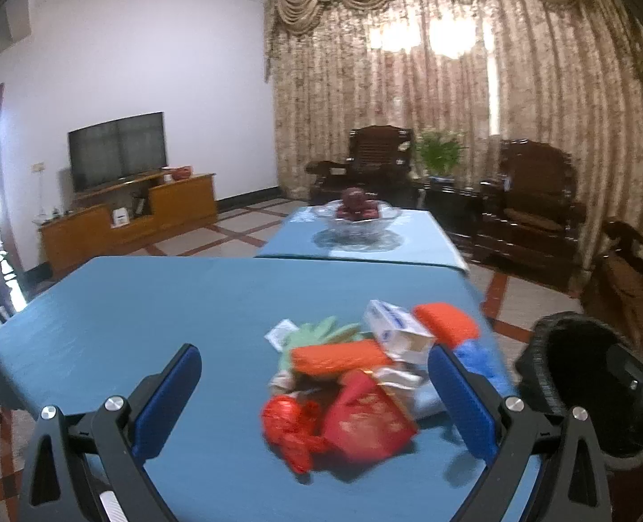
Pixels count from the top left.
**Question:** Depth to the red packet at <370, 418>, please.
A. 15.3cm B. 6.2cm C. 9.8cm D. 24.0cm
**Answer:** D

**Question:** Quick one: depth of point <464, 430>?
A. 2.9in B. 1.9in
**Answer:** A

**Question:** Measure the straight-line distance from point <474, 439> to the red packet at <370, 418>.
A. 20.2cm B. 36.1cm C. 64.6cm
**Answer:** A

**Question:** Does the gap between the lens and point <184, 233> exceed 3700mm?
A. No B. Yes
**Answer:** A

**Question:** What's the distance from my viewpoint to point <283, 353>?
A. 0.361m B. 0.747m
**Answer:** A

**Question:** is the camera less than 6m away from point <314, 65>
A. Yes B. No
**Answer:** A

